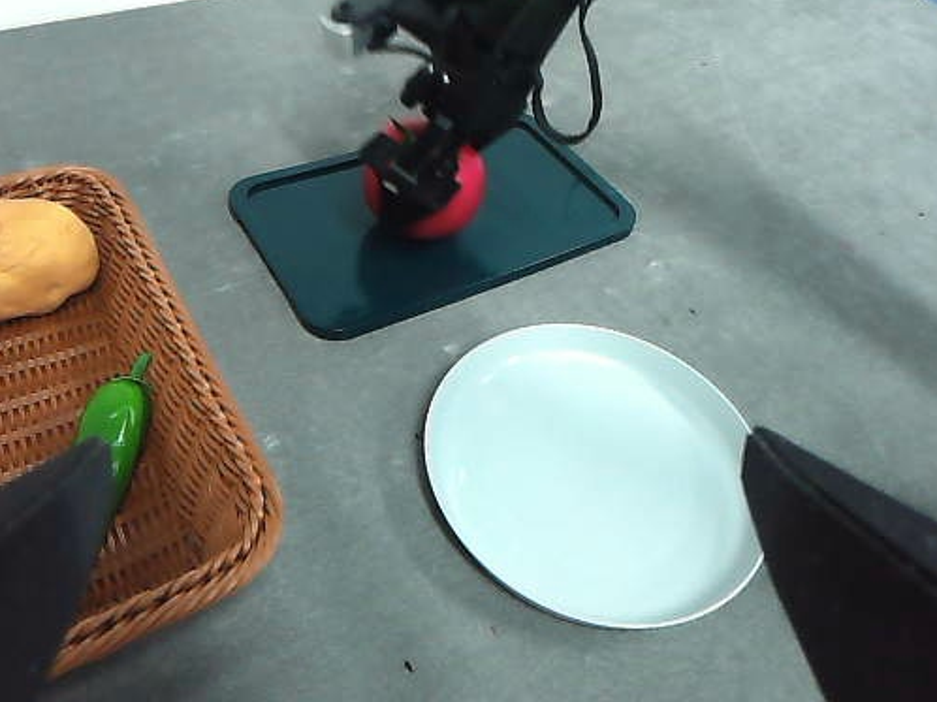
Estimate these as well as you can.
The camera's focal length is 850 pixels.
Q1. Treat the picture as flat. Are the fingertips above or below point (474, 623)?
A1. above

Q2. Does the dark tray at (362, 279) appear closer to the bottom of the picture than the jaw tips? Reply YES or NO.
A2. NO

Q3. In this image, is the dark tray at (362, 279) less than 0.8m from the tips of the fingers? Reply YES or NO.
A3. YES

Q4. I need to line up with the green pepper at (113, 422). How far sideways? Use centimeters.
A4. 15.4cm to the left

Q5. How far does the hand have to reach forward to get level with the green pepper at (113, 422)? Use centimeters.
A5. 25.3cm

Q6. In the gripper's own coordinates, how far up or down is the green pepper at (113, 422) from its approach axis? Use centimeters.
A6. 15.1cm down

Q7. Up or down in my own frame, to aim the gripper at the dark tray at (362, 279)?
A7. down

